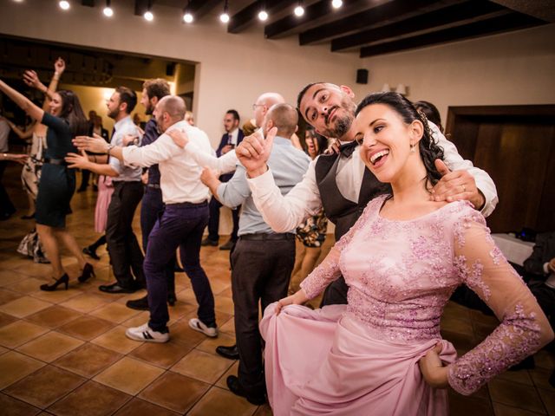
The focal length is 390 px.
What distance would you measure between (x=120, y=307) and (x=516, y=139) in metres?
4.96

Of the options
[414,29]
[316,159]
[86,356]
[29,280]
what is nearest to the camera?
[316,159]

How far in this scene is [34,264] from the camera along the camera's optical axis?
12.9ft

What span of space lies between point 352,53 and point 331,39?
1.61 ft

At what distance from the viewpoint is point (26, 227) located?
5273 mm

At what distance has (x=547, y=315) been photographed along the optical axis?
9.77ft

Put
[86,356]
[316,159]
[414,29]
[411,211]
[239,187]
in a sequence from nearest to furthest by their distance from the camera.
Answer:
[411,211] → [316,159] → [239,187] → [86,356] → [414,29]

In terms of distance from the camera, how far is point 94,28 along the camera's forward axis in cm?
490

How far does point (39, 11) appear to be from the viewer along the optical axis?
466 cm

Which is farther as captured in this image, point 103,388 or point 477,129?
point 477,129

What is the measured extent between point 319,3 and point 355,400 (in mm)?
4541

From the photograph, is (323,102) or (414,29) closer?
(323,102)

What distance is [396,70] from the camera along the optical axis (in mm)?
5930

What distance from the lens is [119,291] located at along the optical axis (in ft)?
11.5

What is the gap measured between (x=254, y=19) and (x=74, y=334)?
4.11 meters

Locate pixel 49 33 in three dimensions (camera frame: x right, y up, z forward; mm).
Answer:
(-2772, 2128, 4742)

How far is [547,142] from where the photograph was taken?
4.68m

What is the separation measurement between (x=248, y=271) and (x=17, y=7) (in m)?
4.68

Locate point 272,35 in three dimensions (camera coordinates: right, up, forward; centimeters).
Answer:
(-7, 247, 555)

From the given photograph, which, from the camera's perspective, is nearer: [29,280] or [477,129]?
[29,280]

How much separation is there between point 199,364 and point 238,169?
52.4 inches

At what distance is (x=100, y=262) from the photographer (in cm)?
426

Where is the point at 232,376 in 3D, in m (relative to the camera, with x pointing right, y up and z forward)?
(-0.27, -1.02, 2.35)
